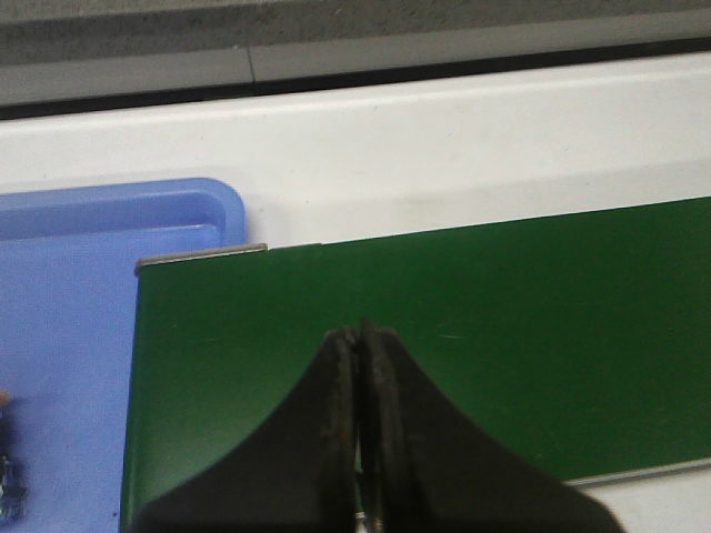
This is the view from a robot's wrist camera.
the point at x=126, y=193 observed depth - 0.39m
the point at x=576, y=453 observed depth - 0.27m
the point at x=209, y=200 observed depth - 0.39m
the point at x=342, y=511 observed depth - 0.06m
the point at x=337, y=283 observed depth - 0.32m
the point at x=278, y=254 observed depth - 0.32m
